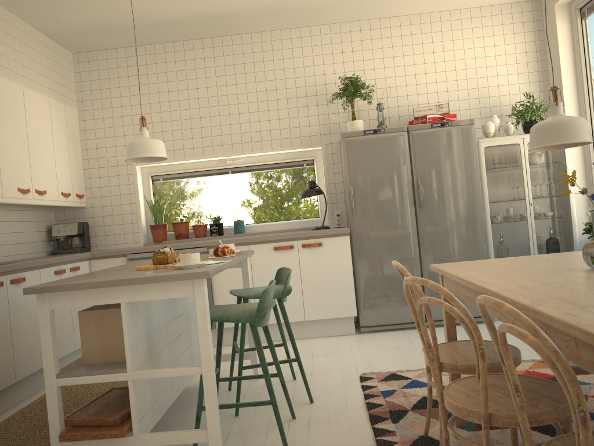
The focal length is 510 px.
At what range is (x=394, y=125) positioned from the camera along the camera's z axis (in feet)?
16.2

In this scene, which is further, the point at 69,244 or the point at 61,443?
the point at 69,244

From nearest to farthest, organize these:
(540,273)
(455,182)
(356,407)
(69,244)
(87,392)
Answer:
(540,273) → (356,407) → (87,392) → (455,182) → (69,244)

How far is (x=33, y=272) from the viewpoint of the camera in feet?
12.0

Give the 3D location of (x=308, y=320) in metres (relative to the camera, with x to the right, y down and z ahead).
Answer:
(0.10, 0.87, 4.43)

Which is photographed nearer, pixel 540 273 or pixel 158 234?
pixel 540 273

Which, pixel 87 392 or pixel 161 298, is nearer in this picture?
pixel 161 298

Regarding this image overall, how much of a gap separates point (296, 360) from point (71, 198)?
9.77ft

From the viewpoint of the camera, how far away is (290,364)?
3.33 m

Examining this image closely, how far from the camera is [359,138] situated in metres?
4.45

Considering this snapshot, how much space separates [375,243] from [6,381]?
9.50 ft

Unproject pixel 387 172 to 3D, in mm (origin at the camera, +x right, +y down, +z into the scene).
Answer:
(783, -405, 4436)

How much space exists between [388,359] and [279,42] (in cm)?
315

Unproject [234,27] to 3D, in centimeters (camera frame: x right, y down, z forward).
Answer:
(-59, -180, 483)

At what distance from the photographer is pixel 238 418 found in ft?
9.15

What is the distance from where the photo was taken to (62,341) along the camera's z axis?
395 centimetres

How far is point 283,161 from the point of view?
5.17 metres

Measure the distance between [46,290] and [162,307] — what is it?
0.65 meters

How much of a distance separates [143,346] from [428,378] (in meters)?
1.28

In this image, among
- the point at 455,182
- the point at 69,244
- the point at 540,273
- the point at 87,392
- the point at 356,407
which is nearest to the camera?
the point at 540,273

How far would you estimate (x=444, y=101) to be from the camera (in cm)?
493

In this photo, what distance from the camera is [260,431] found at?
259 centimetres

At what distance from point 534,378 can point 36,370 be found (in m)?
3.22
